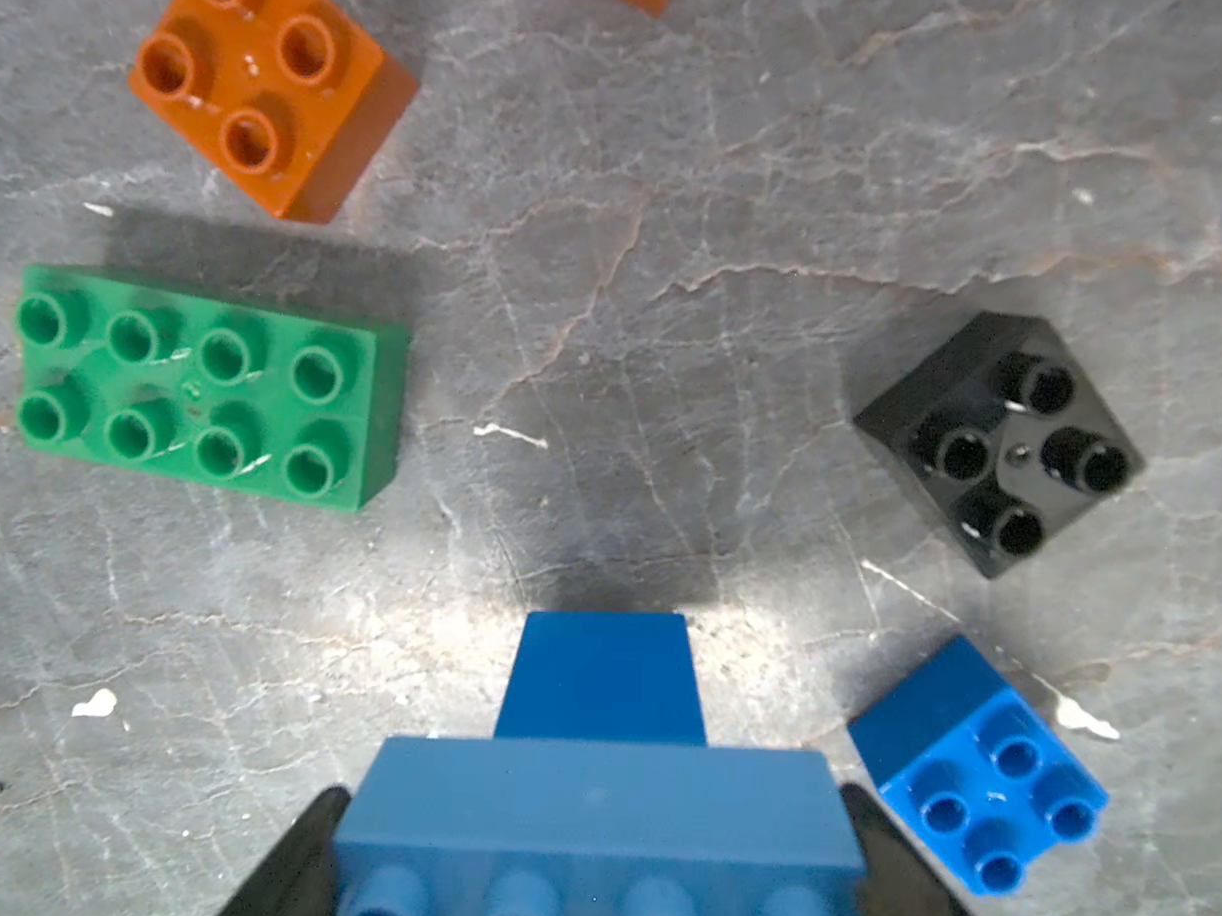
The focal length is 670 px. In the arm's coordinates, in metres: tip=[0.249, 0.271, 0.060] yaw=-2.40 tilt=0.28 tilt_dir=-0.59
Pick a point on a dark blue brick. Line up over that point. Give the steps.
Dark blue brick: pixel (602, 680)
Where the gripper would land: (596, 818)
Offset right in the picture ≈ 0.000 m
Offset up in the picture ≈ 0.008 m
Picture right, in the arm's axes = (cos(yaw), sin(yaw)) = (cos(-2.40), sin(-2.40)) = (-0.737, -0.675)
Picture up, in the arm's axes = (-sin(yaw), cos(yaw)) = (0.675, -0.737)
Move = offset right × picture right + offset up × picture up = 0.000 × (-0.737, -0.675) + 0.008 × (0.675, -0.737) = (0.005, -0.006) m
Goal = tip + move = (0.249, 0.271) + (0.005, -0.006) = (0.254, 0.265) m
Distance to move = √(0.005² + (-0.006)²) = 0.008 m
Already lined up (within 0.02 m)? 0.008 < 0.02, so yes
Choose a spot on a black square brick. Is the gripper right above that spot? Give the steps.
Black square brick: pixel (1004, 447)
Where the gripper would land: (596, 818)
Offset right in the picture ≈ 0.067 m
Offset up in the picture ≈ 0.045 m
Picture right, in the arm's axes = (cos(yaw), sin(yaw)) = (cos(-2.40), sin(-2.40)) = (-0.737, -0.675)
Picture up, in the arm's axes = (-sin(yaw), cos(yaw)) = (0.675, -0.737)
Move = offset right × picture right + offset up × picture up = 0.067 × (-0.737, -0.675) + 0.045 × (0.675, -0.737) = (-0.019, -0.078) m
Goal = tip + move = (0.249, 0.271) + (-0.019, -0.078) = (0.230, 0.193) m
Distance to move = √((-0.019)² + (-0.078)²) = 0.080 m
Lined up (within 0.02 m)? 0.080 ≥ 0.02, so no
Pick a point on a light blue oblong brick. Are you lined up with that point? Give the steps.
Light blue oblong brick: pixel (598, 803)
Where the gripper would land: (596, 818)
Offset right in the picture ≈ 0.001 m
Offset up in the picture ≈ 0.010 m
Picture right, in the arm's axes = (cos(yaw), sin(yaw)) = (cos(-2.40), sin(-2.40)) = (-0.737, -0.675)
Picture up, in the arm's axes = (-sin(yaw), cos(yaw)) = (0.675, -0.737)
Move = offset right × picture right + offset up × picture up = 0.001 × (-0.737, -0.675) + 0.010 × (0.675, -0.737) = (0.006, -0.008) m
Goal = tip + move = (0.249, 0.271) + (0.006, -0.008) = (0.255, 0.263) m
Distance to move = √(0.006² + (-0.008)²) = 0.010 m
Lined up (within 0.02 m)? 0.010 < 0.02, so yes
